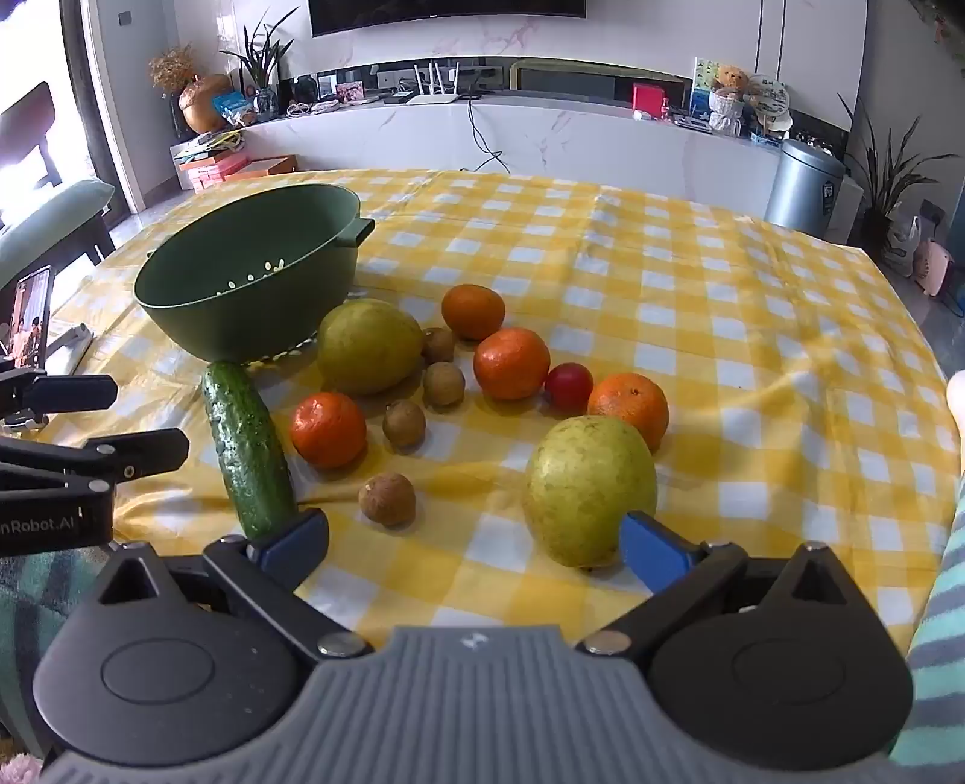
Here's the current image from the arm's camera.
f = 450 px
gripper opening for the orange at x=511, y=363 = 4 centimetres
